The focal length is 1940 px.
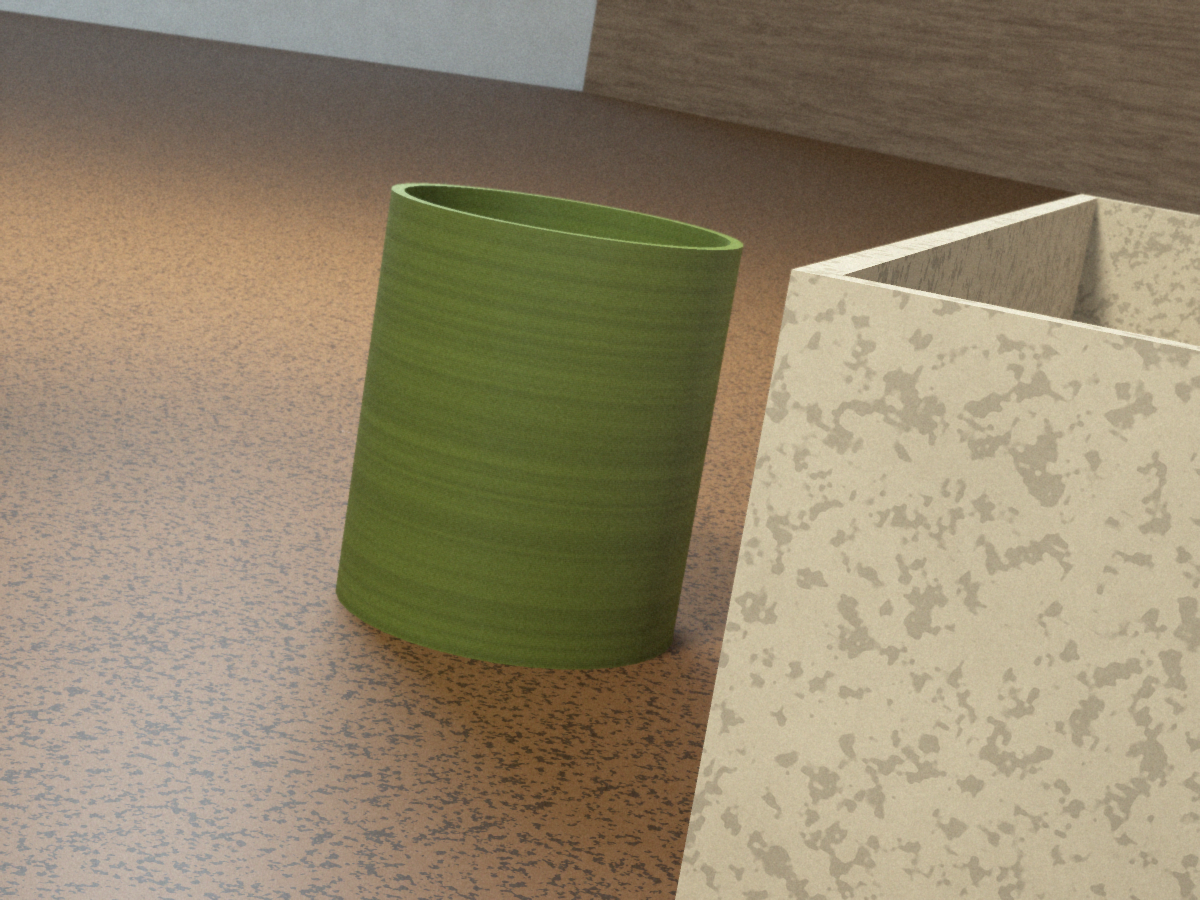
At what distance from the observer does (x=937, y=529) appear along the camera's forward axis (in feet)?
0.775

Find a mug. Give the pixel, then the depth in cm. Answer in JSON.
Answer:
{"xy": [533, 426], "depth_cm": 43.6}

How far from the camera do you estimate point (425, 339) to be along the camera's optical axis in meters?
0.442

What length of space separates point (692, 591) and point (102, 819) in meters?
0.230

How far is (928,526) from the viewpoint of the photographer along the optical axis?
236 mm

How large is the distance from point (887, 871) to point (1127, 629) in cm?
4.4

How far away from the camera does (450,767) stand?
38.2 centimetres

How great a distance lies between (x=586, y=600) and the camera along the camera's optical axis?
17.66 inches

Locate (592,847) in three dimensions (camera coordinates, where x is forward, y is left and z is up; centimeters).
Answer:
(35.5, 0.1, -7.3)

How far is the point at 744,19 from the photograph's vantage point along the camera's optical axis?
13.719 feet

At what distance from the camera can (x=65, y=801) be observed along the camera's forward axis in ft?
1.109

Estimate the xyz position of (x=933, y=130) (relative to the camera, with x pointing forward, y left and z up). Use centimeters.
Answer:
(379.2, -65.1, 62.4)

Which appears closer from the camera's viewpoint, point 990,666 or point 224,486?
point 990,666

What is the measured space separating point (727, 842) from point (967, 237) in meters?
0.133

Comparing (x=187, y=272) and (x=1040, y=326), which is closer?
(x=1040, y=326)

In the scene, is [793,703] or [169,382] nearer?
[793,703]

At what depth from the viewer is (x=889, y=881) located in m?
0.245
